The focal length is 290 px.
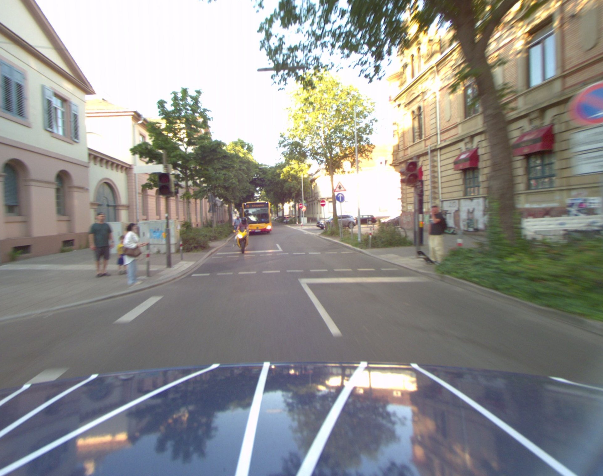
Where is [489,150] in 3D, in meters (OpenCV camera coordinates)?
(3.67, -1.77, 6.11)

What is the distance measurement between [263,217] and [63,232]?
15419 millimetres

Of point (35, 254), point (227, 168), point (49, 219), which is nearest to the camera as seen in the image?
point (35, 254)

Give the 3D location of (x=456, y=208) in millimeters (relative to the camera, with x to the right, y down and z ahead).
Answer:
(8244, -1638, 16750)

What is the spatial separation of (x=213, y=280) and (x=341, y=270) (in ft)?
12.8

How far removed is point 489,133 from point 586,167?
1.86 meters

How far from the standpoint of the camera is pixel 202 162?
13956mm

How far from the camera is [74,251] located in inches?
507

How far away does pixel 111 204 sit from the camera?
17607 mm

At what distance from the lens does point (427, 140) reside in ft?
61.4

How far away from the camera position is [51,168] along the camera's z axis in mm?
11316

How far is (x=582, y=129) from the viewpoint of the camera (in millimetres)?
4565

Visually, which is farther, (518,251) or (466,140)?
(466,140)

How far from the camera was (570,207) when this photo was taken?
10676 mm

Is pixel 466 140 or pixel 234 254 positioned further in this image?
pixel 466 140

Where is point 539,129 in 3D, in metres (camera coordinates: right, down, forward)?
(8.83, -4.14, 11.77)

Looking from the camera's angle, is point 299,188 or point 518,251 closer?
point 518,251

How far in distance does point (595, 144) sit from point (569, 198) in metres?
8.37

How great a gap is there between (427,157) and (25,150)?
68.5 feet

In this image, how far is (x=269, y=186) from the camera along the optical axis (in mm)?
50887

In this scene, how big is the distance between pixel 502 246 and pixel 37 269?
13362 mm

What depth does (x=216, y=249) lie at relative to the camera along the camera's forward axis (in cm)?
1566

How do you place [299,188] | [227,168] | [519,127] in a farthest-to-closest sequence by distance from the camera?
[299,188]
[227,168]
[519,127]
